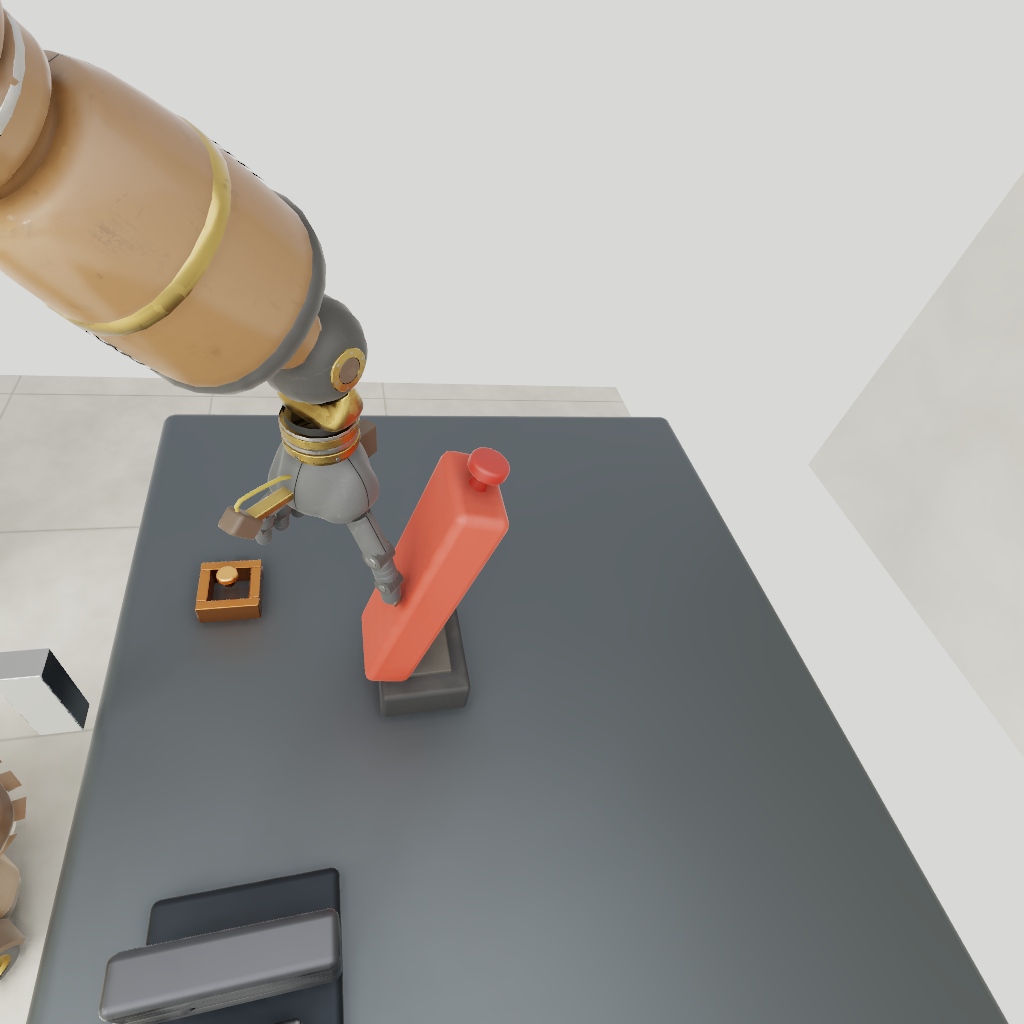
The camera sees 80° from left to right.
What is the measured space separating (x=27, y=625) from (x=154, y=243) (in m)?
1.682

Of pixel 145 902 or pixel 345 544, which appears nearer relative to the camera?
pixel 145 902

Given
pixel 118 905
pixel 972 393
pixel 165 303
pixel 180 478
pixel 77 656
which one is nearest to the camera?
pixel 165 303

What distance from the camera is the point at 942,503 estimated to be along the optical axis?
6.533 feet

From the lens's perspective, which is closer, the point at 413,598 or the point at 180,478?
the point at 413,598

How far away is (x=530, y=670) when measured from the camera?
0.781 metres

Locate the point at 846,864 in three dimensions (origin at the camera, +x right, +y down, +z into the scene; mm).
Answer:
(377, 397, 691)

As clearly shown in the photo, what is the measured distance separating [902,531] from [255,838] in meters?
2.239

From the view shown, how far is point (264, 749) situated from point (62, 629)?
1.207m

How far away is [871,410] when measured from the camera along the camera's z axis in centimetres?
224.1

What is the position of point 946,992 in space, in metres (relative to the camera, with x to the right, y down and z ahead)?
(0.441, 0.488, 0.623)

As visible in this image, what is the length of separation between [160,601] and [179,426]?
327 millimetres

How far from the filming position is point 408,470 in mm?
980

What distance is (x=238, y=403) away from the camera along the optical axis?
217.5 cm

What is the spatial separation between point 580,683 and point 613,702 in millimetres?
47

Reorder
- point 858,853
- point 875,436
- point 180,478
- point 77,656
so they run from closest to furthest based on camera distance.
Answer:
point 858,853
point 180,478
point 77,656
point 875,436

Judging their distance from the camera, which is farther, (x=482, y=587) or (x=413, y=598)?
(x=482, y=587)

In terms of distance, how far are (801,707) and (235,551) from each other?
0.784 m

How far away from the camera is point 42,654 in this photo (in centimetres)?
56.6

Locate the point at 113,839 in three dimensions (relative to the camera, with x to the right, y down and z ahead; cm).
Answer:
(-37.8, 31.1, 58.2)

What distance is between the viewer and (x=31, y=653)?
56.5 cm

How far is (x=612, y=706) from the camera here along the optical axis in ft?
2.521

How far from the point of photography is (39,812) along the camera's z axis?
4.126 feet
